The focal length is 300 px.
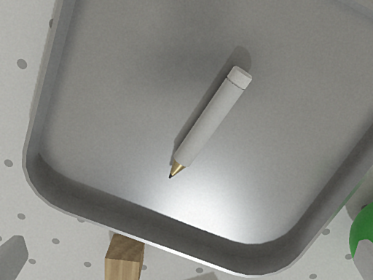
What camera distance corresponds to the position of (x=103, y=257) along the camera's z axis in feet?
0.815

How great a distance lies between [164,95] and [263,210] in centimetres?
11.1

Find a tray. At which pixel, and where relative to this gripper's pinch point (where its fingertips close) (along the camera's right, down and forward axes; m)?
(157, 91), offset (-0.019, -0.065, 0.090)

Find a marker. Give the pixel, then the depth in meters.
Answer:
(210, 119), 0.178 meters

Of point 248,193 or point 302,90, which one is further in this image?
point 248,193

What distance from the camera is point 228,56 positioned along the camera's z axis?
175 millimetres

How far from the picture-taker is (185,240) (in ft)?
0.756

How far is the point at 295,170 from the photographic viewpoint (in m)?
0.205

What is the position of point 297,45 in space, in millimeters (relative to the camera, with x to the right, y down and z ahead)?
(64, -54, 172)

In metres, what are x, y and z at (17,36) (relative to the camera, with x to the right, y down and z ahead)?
(-0.101, -0.062, 0.178)

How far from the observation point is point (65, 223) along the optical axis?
0.772 feet

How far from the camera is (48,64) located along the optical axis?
0.165 metres

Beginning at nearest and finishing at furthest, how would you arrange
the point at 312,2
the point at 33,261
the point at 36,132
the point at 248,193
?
the point at 312,2 < the point at 36,132 < the point at 248,193 < the point at 33,261

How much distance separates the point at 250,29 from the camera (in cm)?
16.9

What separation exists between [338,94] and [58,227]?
225 millimetres

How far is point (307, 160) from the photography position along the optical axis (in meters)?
0.201

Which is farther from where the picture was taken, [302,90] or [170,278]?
[170,278]

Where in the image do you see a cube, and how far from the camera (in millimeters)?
(124, 259), 216 millimeters

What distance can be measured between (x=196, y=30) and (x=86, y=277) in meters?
0.223

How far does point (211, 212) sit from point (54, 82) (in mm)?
139
